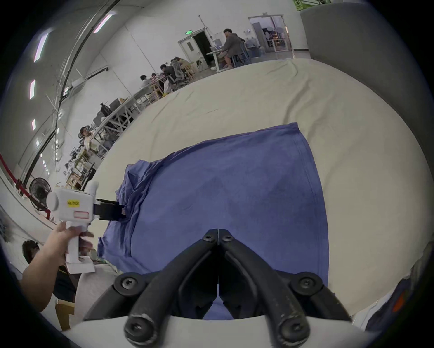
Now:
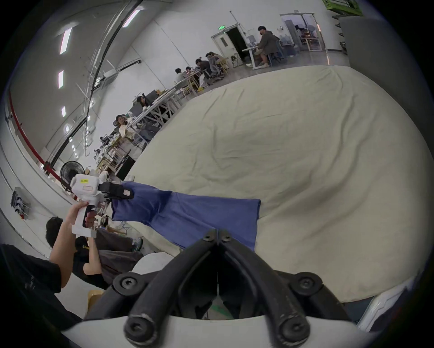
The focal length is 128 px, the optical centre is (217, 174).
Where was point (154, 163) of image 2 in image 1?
[107, 174]
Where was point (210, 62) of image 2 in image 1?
[174, 67]
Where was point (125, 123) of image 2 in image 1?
[89, 134]
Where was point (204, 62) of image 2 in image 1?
[168, 67]
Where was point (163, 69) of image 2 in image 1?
[129, 76]
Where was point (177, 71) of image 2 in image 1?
[142, 77]
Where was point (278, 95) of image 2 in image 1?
[224, 90]
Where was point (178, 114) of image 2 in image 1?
[135, 120]
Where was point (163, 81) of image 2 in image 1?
[129, 89]
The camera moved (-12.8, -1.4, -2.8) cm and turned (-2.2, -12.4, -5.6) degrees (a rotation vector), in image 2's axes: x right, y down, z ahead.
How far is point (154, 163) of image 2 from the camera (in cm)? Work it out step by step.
Match in image 1: (107, 174)
Lens distortion: too large to triangulate
Depth by eye ≈ 74.8 cm
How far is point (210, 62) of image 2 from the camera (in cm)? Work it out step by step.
Match in image 1: (174, 67)
Lens distortion: too large to triangulate
Depth by eye ≈ 332.9 cm
